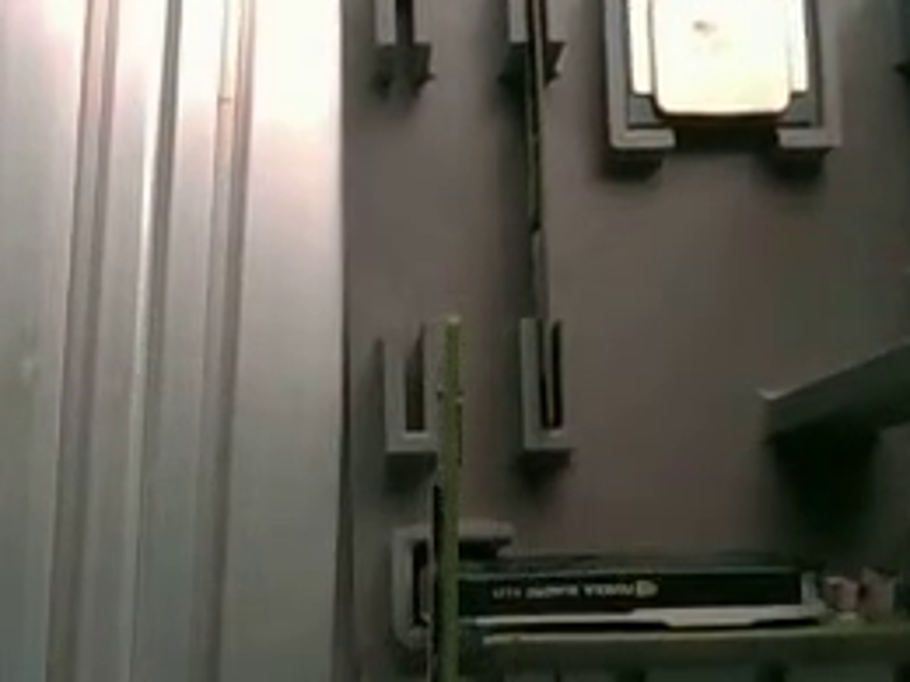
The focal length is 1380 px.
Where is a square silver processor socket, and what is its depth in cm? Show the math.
Location: (726, 29)
Edges: (635, 41), (806, 41)
Size in the image = 806 - 635 = 171 px
Physical size ≈ 4.8 cm
Distance from the camera = focal length × physical size / size in the image = 1380 × 4.8 / 171 = 38.7 cm
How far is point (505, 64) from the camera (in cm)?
38.2
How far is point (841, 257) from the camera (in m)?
0.390
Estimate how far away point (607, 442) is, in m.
0.382
